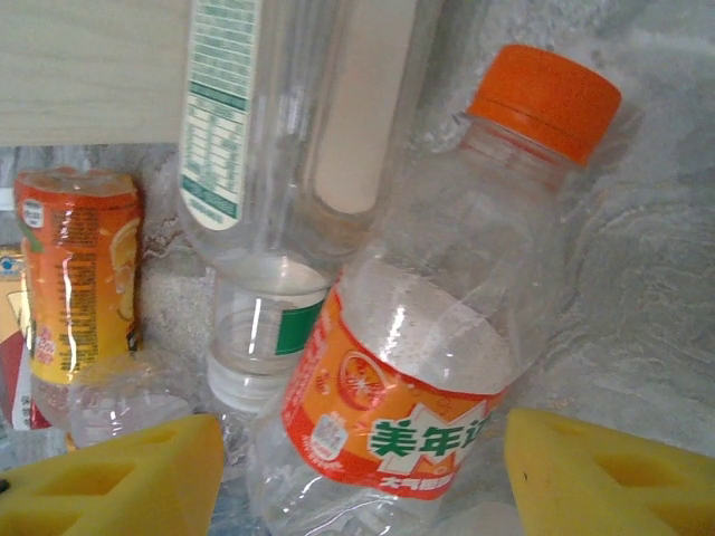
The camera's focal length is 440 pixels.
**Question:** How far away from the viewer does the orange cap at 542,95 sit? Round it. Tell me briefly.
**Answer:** 9 centimetres or so.

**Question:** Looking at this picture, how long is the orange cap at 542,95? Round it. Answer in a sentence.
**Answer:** It's about 3 centimetres long.

